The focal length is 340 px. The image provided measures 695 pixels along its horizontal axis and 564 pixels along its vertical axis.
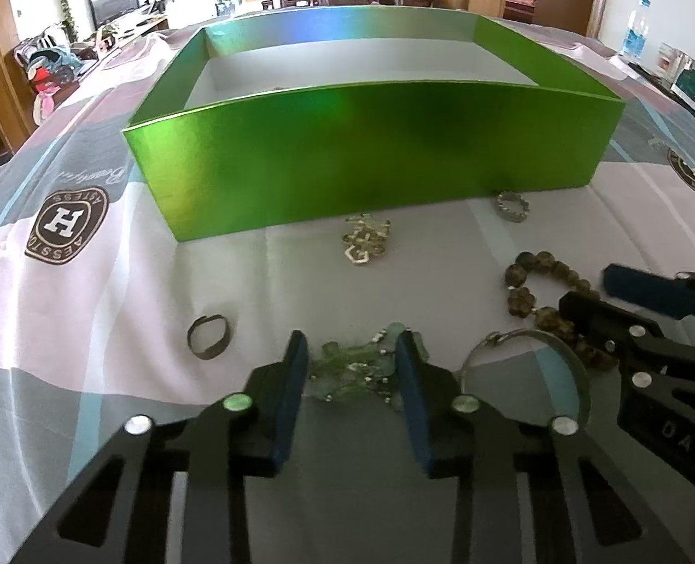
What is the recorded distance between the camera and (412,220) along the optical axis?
17.4 centimetres

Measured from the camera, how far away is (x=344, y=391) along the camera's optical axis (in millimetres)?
122

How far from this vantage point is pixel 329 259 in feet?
0.524

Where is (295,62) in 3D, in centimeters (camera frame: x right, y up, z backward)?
(-5.0, 20.5, -26.5)

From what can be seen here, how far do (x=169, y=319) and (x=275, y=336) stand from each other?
2.04 inches

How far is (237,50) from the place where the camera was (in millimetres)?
243

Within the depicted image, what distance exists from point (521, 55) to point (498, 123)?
0.519 feet

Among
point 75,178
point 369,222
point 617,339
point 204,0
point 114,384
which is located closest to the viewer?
point 617,339

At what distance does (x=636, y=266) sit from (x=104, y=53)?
3789 millimetres

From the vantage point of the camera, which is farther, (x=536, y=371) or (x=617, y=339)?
(x=536, y=371)

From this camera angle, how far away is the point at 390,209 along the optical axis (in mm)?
178

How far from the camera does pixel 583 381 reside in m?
0.120

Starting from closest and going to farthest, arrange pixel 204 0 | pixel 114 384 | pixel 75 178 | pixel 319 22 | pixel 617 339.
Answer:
pixel 617 339
pixel 114 384
pixel 75 178
pixel 319 22
pixel 204 0

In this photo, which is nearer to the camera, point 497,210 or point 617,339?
point 617,339

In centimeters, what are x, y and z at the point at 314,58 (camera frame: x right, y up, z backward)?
(-3.2, 21.0, -26.5)

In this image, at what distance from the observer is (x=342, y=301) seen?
0.147 m

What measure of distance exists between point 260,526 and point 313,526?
19 millimetres

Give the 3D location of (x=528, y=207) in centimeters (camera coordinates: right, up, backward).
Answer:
(11.0, 4.4, -18.0)

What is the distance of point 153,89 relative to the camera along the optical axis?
130 millimetres

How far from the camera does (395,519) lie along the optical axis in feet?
0.314

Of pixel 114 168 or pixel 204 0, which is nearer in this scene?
pixel 114 168

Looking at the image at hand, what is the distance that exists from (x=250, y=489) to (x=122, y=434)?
0.062 meters

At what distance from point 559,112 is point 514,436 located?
0.163 m
